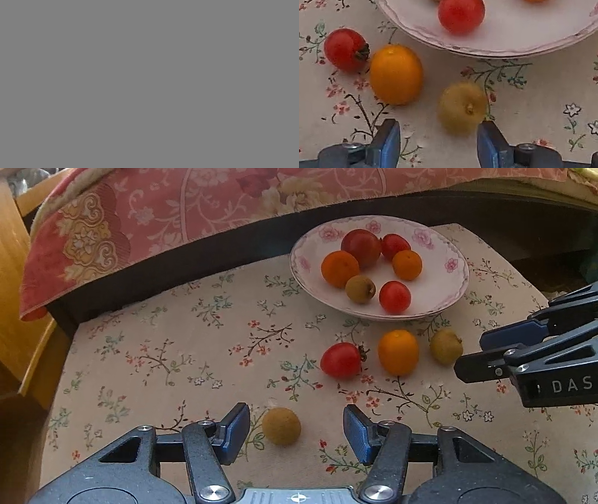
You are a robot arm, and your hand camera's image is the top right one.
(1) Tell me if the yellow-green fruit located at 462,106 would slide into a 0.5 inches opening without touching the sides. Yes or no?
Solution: No
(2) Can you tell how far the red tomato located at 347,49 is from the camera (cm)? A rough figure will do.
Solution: Approximately 22 centimeters.
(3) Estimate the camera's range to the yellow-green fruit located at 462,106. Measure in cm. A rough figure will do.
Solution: The yellow-green fruit located at 462,106 sits about 19 centimeters away.
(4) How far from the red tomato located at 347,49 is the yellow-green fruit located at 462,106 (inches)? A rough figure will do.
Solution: Somewhere around 3 inches.
